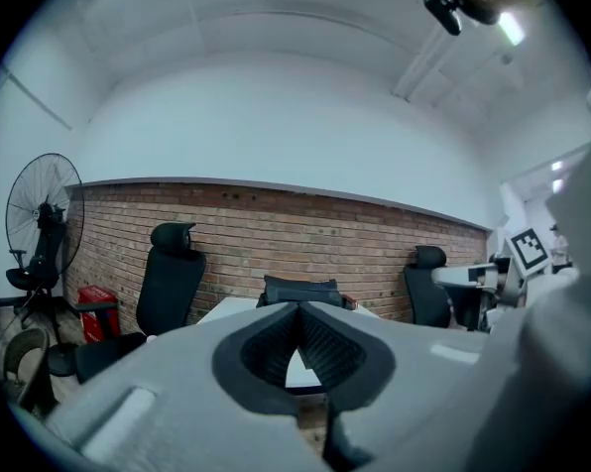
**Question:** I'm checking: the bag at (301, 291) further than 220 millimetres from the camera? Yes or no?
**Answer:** Yes

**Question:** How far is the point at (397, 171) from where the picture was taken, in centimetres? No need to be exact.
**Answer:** Roughly 88 centimetres

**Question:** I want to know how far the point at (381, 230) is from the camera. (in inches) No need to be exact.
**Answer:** Roughly 39 inches

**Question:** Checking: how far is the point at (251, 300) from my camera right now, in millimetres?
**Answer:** Roughly 808 millimetres

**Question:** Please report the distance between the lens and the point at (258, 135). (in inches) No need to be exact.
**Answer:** Roughly 31 inches

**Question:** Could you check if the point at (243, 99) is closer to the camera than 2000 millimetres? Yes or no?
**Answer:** Yes

